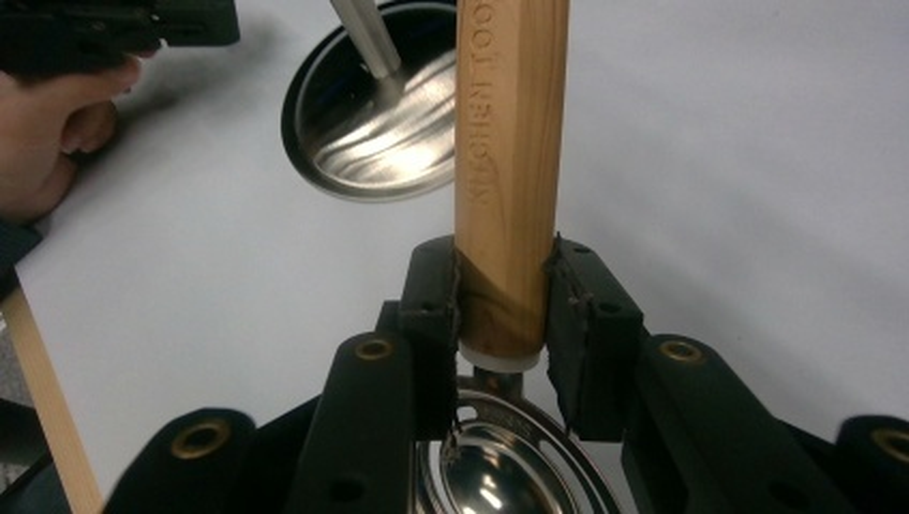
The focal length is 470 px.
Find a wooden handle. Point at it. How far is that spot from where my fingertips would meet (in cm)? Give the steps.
Where the fingertips would meet: at (490, 283), depth: about 11.2 cm
Wooden handle: at (513, 31), depth: about 8.5 cm
Ahead = object depth - fingertip depth = 8.5 - 11.2 = -2.7 cm
Right of the fingertips: about 0.2 cm
Down from the fingertips: about -4.8 cm
Distance = sqrt(ahead^2 + right^2 + down^2) = sqrt((-2.7)^2 + 0.2^2 + (-4.8)^2) = 5.5 cm
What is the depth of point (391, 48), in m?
0.239
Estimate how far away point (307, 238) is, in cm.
24.7
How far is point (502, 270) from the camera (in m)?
0.094
